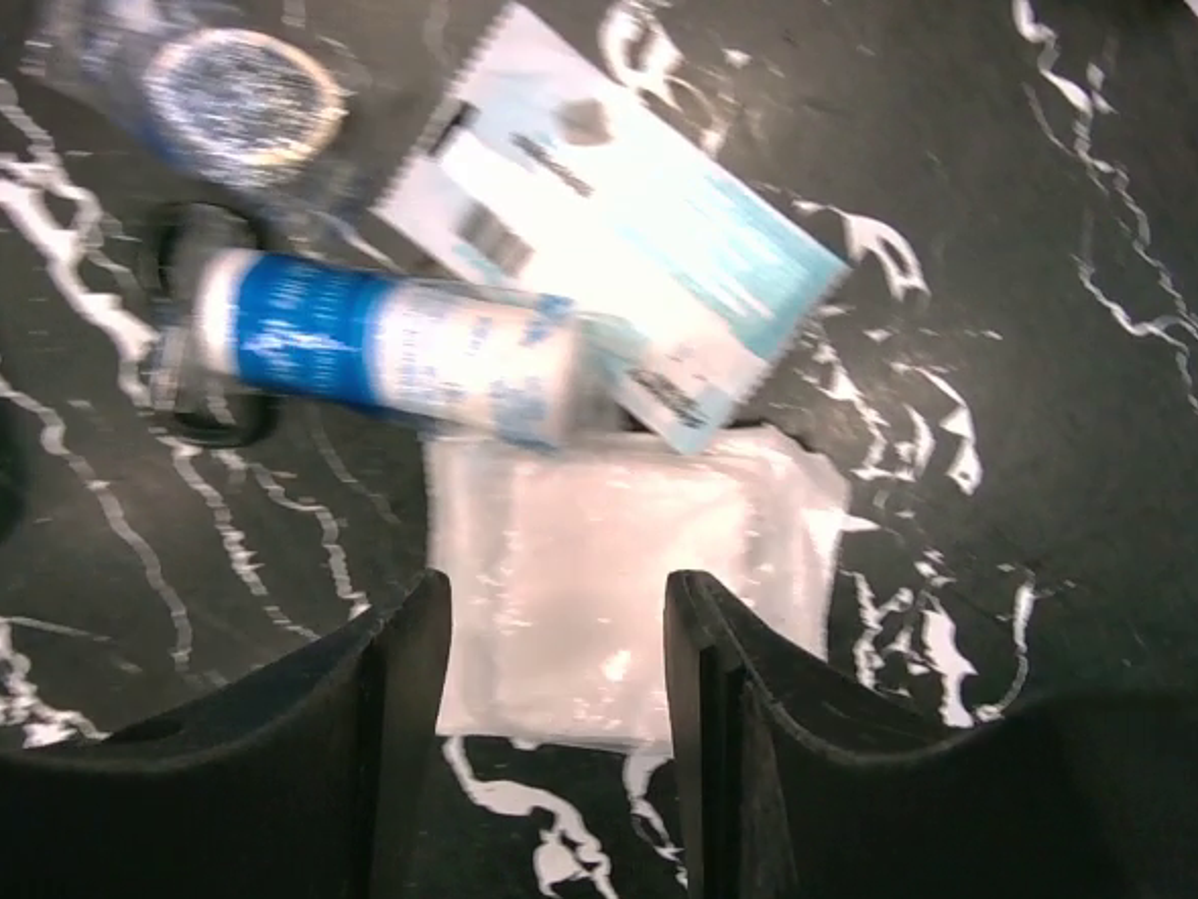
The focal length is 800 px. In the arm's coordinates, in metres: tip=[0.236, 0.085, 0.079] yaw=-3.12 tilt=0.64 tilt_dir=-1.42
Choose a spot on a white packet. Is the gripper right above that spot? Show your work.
White packet: at (560, 550)
Where the gripper would land: (584, 502)
Gap right in the picture ≈ -0.006 m
Gap up in the picture ≈ -0.014 m
Picture right, in the arm's axes = (cos(yaw), sin(yaw)) = (cos(-3.12), sin(-3.12)) = (-1.000, -0.022)
Picture up, in the arm's axes = (-sin(yaw), cos(yaw)) = (0.022, -1.000)
Move = gap right × picture right + gap up × picture up = -0.006 × (-1.000, -0.022) + (-0.014) × (0.022, -1.000) = (0.006, 0.014) m
New position = tip + move = (0.236, 0.085) + (0.006, 0.014) = (0.242, 0.099) m
Length of the move = √(0.006² + 0.014²) = 0.015 m
Lined up (within 0.02 m)? 0.015 < 0.02, so yes
